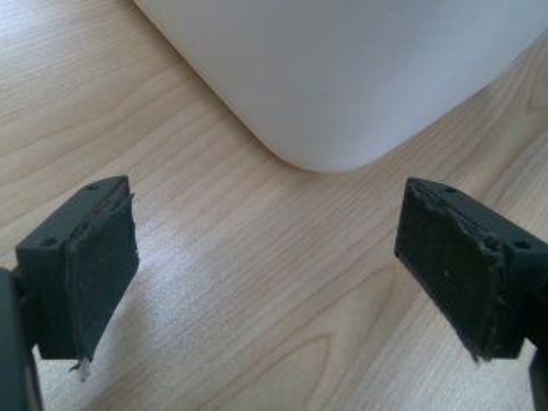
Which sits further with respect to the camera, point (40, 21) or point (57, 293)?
point (40, 21)

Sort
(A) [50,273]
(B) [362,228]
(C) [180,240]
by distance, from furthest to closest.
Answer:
(B) [362,228] → (C) [180,240] → (A) [50,273]

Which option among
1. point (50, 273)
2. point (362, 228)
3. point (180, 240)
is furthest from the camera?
point (362, 228)

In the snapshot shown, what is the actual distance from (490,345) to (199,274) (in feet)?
0.281

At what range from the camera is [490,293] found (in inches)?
3.00

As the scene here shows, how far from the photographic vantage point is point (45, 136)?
0.136 meters

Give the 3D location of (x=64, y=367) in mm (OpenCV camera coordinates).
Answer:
(-62, 48, 105)

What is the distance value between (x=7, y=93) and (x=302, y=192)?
126 mm

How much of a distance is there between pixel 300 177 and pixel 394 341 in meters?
0.072

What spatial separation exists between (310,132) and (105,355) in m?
0.098

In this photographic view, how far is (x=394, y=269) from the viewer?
0.488ft

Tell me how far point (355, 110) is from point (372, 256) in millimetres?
60

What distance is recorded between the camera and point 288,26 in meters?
0.106

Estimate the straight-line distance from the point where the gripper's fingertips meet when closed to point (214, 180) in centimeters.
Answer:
4.4

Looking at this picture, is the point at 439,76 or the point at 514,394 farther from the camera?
the point at 514,394

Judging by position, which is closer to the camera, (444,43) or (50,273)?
(50,273)

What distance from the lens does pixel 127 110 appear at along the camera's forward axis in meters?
0.151

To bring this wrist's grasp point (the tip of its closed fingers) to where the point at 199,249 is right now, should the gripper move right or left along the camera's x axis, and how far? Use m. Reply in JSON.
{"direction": "left", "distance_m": 0.023}

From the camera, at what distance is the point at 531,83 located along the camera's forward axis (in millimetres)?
230

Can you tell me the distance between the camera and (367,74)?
10.6 cm

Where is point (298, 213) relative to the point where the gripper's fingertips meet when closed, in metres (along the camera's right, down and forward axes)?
(0.014, 0.008, 0.042)

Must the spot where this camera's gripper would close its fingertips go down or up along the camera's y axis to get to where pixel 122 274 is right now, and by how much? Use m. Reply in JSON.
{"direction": "down", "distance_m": 0.022}

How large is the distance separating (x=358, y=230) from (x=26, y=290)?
0.119 m

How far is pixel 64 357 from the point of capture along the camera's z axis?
0.070 m

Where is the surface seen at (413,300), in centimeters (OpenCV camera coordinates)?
(5.2, 3.6, 14.5)

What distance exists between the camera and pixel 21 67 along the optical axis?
0.483 feet

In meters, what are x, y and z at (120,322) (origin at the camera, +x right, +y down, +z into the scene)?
(-0.049, 0.037, 0.114)
